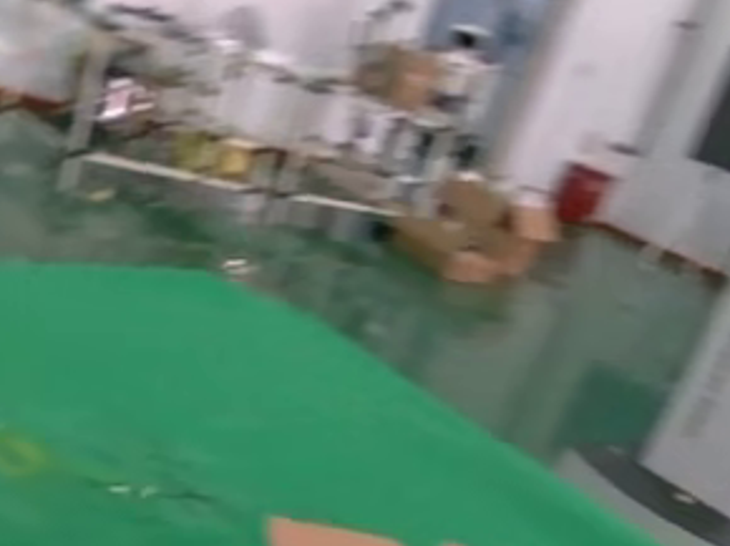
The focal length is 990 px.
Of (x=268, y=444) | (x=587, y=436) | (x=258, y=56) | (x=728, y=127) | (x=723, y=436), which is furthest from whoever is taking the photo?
(x=728, y=127)

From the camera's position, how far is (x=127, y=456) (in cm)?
56.8

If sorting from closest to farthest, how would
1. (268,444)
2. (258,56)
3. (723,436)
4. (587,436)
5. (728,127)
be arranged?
(268,444), (723,436), (587,436), (258,56), (728,127)

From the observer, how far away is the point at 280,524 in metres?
0.441

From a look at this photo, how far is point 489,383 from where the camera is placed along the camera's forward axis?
3.538m

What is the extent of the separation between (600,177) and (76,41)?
372.7 centimetres

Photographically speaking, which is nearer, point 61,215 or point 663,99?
point 61,215

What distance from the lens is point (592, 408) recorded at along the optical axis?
3.613m

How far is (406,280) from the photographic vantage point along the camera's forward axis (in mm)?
4536

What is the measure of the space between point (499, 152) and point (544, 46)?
67.4cm

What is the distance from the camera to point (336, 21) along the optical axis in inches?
213.17

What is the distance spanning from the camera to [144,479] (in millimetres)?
549

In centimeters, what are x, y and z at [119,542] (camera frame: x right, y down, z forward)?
(-12.4, 13.6, 48.0)

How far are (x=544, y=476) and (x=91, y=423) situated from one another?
1.186 feet

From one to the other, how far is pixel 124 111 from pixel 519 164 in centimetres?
283.5

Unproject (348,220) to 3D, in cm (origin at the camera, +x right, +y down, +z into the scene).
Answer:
(-9.1, -26.7, 530.3)

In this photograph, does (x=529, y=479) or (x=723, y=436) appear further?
(x=723, y=436)

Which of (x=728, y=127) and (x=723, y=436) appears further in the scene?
(x=728, y=127)

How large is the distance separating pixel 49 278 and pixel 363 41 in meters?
4.806

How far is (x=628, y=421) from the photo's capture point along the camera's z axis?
3603mm

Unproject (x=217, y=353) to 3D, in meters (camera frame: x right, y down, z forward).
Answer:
(-0.118, 0.065, 0.782)

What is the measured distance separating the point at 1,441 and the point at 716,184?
21.135 ft

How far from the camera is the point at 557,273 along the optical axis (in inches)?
224.52
